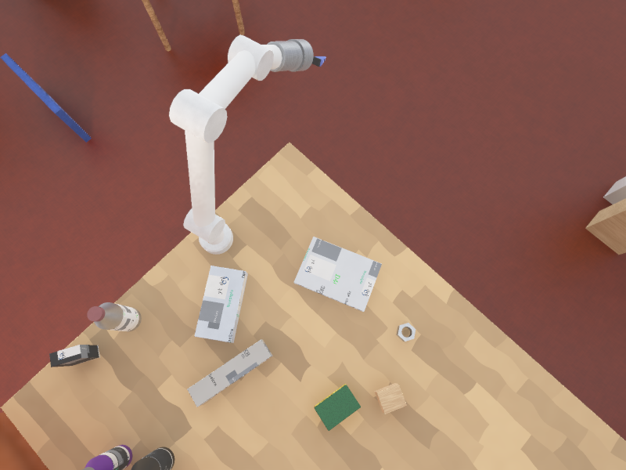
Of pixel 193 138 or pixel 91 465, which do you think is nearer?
pixel 193 138

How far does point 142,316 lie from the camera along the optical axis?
1.000 m

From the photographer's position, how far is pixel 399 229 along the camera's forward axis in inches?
72.09

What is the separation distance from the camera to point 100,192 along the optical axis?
1.874 metres

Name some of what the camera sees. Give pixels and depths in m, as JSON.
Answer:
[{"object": "bottle", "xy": [115, 317], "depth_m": 0.875}, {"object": "block", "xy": [390, 398], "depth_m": 0.917}, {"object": "sponge", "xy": [336, 406], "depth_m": 0.920}, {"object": "book", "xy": [338, 273], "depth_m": 1.016}]

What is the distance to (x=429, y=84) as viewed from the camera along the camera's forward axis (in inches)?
79.98

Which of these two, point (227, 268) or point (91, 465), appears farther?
point (227, 268)

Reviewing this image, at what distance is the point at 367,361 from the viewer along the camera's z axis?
97.4cm

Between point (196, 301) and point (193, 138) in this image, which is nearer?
point (193, 138)

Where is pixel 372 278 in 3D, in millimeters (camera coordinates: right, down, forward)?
(145, 107, 1013)

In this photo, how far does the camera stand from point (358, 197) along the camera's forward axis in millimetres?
1871

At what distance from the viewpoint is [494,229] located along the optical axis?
1.833 meters

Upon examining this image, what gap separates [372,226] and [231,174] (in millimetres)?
1023

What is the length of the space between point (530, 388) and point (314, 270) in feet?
1.877

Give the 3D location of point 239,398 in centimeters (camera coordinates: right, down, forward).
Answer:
(-17.0, 37.6, 95.1)

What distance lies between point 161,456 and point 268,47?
869mm

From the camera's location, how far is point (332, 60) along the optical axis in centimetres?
206.6

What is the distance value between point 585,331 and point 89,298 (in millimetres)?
2081
